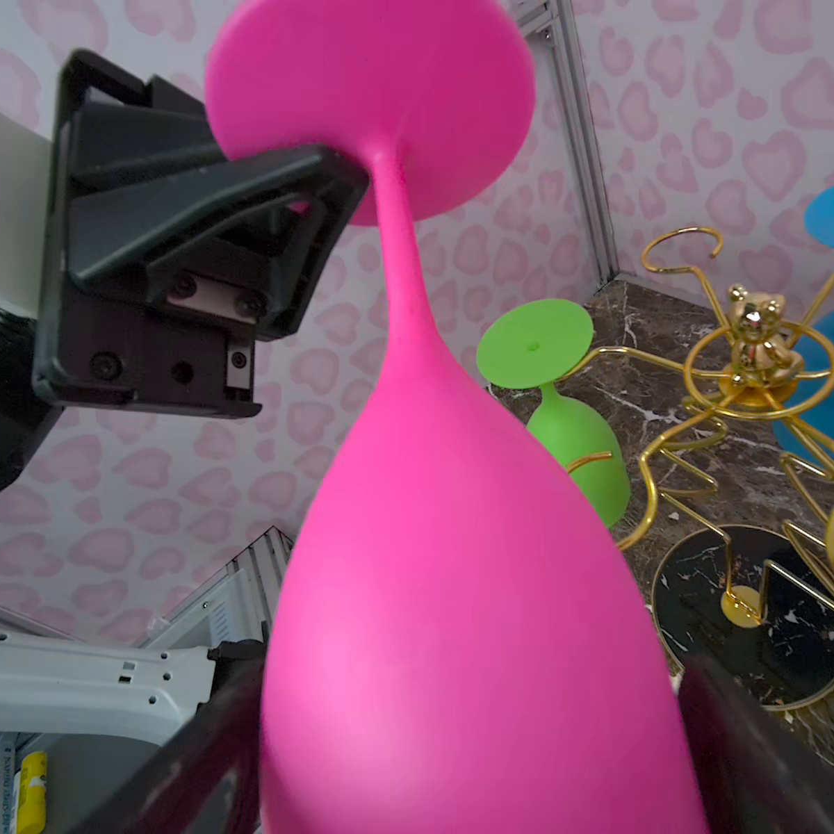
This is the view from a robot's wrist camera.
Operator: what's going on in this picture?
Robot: A robot gripper is holding an upside-down pink wine glass close to the camera, with a gold rack holding green and blue glasses on a dark marbled surface and heart-patterned walls behind.
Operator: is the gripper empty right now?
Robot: No, it's holding something.
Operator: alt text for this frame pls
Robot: A black gripper holds a pink goblet upside down by its stem, near a gold wire rack.
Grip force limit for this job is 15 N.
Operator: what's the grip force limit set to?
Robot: The grip force limit is 15 N.
Operator: alignment move for the point at pixel (x=462, y=577)?
Robot: Left by 1 millimeter / up by 38 millimeters.
